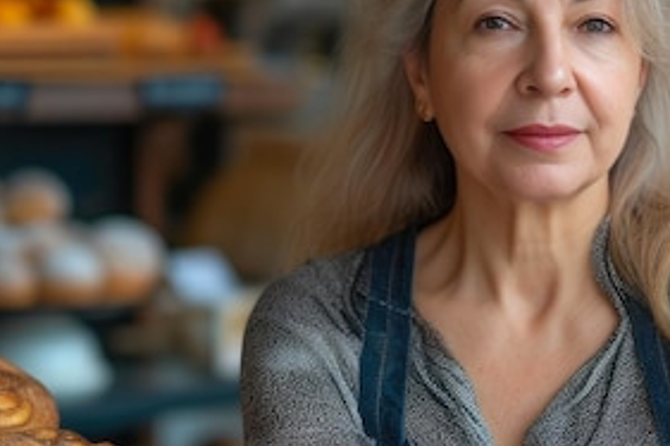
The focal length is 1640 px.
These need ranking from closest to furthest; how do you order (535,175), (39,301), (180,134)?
(535,175) < (39,301) < (180,134)

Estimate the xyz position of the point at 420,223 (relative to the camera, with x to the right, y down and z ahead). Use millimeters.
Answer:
(105, 0, 1997)

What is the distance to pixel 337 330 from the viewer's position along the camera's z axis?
1796 mm

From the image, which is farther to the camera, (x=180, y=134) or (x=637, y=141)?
(x=180, y=134)

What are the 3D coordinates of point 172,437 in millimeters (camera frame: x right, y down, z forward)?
(-348, 460, 3546)

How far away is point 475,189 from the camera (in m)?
1.82

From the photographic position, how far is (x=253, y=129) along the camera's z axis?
235 inches

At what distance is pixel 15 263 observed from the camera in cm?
308

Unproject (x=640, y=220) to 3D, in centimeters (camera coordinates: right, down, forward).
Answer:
(34, 0, 181)

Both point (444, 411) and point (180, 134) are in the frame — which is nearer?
point (444, 411)

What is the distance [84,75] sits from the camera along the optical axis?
318cm

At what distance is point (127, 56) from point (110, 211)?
544mm

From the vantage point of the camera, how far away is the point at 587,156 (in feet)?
5.49

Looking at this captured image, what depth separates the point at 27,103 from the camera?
312cm

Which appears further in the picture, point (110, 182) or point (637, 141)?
point (110, 182)

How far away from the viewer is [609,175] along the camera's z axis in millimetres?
1868

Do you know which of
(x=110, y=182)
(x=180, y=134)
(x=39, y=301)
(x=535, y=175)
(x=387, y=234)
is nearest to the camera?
(x=535, y=175)

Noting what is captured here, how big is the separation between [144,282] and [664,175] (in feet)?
5.32

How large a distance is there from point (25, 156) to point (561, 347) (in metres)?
2.10

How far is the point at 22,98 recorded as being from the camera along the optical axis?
3111 mm

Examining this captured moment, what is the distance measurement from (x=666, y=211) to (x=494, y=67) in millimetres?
283

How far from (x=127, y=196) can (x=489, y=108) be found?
2182 millimetres

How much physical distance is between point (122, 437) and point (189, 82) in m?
0.83
